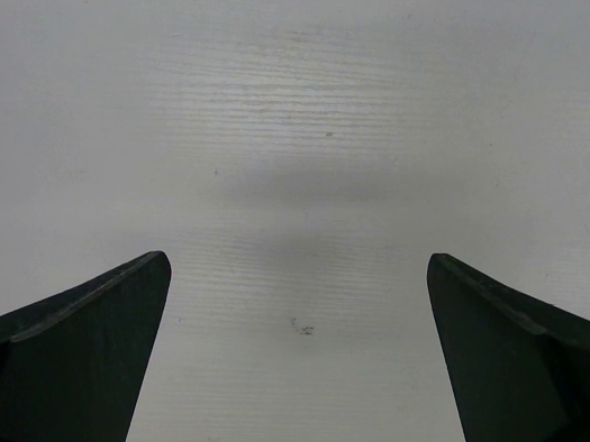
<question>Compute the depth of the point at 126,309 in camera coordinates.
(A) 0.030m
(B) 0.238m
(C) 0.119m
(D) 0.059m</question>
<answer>(C)</answer>
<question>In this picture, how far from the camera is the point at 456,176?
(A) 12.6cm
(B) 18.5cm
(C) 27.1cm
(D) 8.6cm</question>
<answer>(C)</answer>
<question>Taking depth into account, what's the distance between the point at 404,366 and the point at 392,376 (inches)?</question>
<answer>0.4in</answer>
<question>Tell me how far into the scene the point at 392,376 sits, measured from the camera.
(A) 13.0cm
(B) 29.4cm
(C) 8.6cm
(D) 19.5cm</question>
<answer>(B)</answer>
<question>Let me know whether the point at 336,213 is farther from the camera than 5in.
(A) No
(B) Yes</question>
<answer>(B)</answer>
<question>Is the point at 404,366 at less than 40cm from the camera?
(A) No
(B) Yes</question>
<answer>(B)</answer>
